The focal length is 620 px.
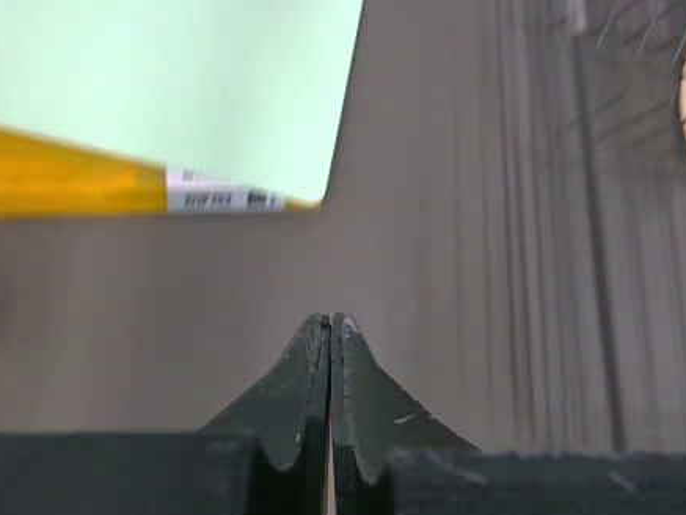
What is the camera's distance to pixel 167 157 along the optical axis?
35.7 centimetres

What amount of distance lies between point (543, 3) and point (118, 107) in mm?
327

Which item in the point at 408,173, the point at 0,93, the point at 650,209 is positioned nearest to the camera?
the point at 0,93

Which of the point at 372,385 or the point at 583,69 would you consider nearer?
the point at 372,385

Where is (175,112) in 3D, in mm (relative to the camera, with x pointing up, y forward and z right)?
(88, 368, -102)

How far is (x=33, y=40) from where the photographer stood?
36.0 cm

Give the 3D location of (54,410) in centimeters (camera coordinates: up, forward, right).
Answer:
(-8.3, 32.7, -15.7)

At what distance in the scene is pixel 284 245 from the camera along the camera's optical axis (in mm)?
379

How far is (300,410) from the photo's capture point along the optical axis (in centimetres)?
8.8

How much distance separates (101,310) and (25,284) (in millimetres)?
44

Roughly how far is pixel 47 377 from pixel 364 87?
0.269 meters

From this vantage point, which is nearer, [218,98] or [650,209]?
[218,98]

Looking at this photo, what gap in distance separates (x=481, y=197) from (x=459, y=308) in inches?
3.13

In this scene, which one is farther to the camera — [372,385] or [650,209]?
[650,209]

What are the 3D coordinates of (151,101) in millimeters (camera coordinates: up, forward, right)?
(95, 366, -116)

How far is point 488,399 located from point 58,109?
0.312 meters

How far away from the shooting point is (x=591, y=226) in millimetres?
431

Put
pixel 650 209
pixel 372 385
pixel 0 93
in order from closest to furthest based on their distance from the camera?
pixel 372 385, pixel 0 93, pixel 650 209

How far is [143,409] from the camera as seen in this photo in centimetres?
33.8

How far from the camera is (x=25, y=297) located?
0.338 m

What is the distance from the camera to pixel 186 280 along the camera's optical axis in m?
0.360

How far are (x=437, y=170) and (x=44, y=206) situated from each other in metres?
0.246

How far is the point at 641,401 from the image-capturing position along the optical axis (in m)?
0.407
